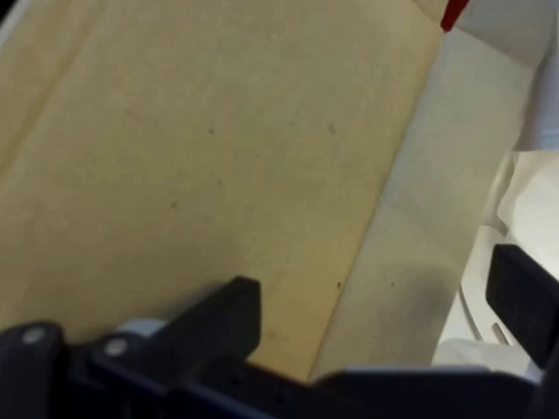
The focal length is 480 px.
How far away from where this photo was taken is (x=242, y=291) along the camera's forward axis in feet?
0.428

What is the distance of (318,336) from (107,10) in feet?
0.398

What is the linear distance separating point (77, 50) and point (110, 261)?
2.28 inches

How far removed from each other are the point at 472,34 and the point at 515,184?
0.509 feet

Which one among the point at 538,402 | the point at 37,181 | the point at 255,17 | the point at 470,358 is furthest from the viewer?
the point at 470,358

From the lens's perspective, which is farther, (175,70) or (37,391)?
(175,70)

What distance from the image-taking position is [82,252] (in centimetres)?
12.9

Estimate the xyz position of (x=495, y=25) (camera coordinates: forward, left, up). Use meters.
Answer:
(0.199, -0.088, 0.075)

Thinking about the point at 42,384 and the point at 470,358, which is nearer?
the point at 42,384

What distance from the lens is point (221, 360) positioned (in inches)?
3.72

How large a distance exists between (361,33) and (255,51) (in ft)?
0.142

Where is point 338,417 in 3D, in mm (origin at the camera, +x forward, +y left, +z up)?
(74, -9, -32)

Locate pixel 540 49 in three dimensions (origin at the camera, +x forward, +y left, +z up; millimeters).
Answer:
(210, -112, 69)

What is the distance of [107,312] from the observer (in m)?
0.132

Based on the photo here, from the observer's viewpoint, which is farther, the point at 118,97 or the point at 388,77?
the point at 388,77

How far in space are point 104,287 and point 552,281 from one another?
0.404ft

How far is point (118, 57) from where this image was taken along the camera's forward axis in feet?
0.432

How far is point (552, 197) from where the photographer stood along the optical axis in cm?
31.7

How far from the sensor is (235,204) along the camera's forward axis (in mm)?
151

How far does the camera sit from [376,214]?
0.176 metres

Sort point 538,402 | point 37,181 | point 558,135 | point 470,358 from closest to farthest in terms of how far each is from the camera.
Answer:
point 538,402, point 37,181, point 558,135, point 470,358

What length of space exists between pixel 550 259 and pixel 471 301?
7.3cm

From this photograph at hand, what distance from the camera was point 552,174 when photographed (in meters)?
0.310
